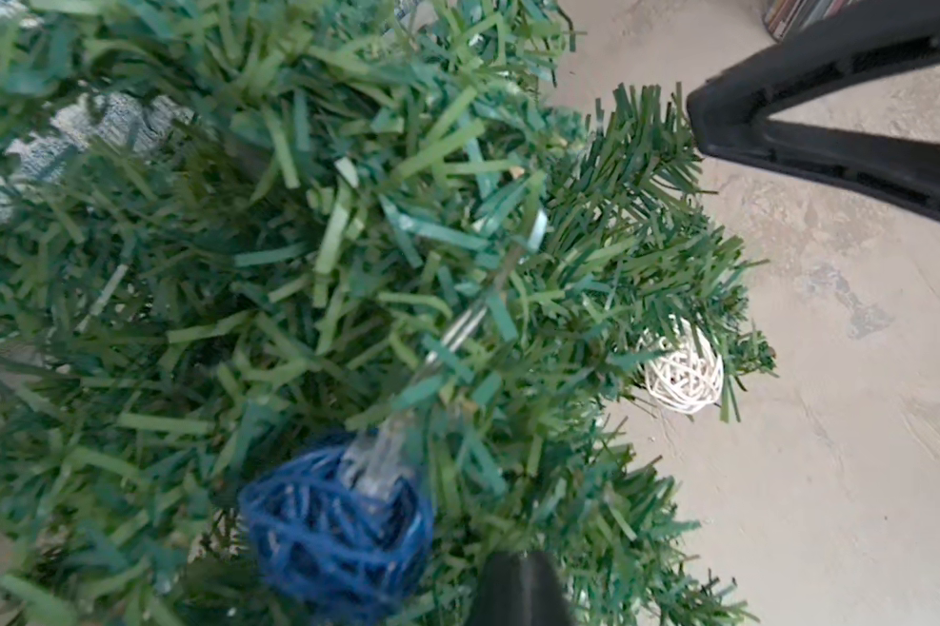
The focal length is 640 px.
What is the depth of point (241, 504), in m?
0.108
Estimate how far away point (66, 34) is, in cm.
10.2
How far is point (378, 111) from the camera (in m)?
0.105
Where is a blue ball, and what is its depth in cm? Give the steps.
Position in the image: (341, 544)
Endpoints: (300, 455), (390, 615)
Span in the image = √((390 − 300)² + (615 − 455)²) = 184 px
Physical span ≈ 2.9 cm
Distance from the camera = focal length × physical span / span in the image = 640 × 2.9 / 184 = 10.1 cm
